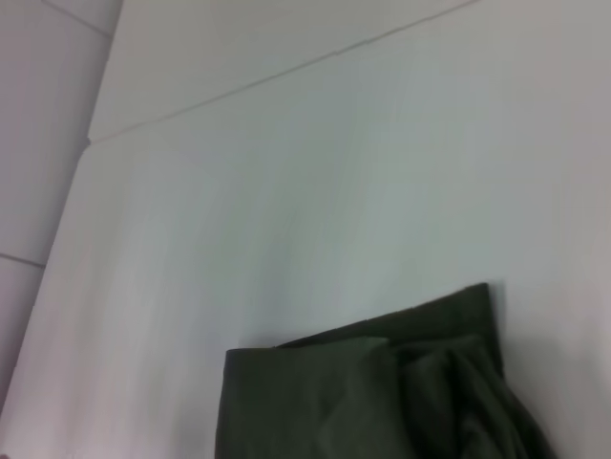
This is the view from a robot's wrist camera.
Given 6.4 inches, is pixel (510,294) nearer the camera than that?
No.
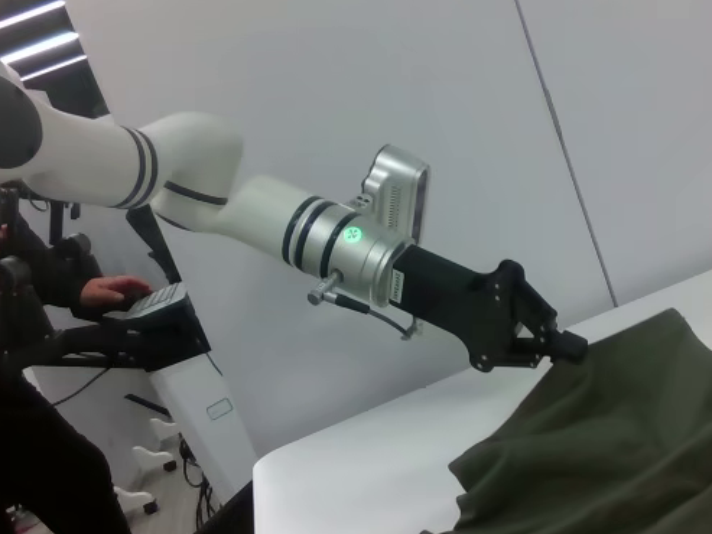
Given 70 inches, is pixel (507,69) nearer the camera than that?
Yes.
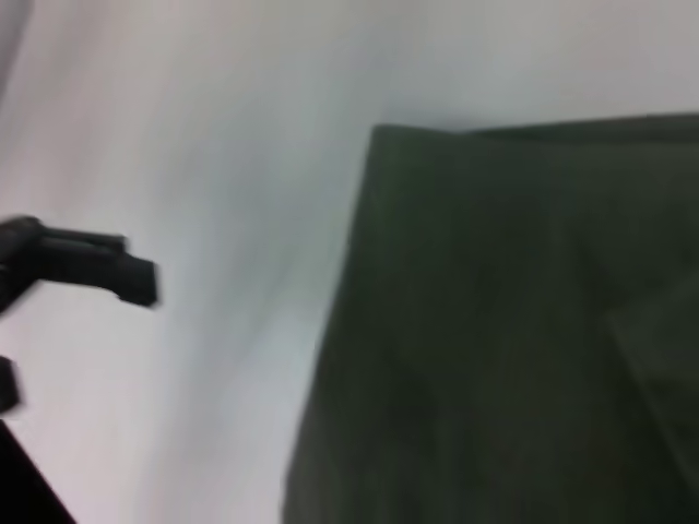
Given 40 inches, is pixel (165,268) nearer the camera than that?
Yes.
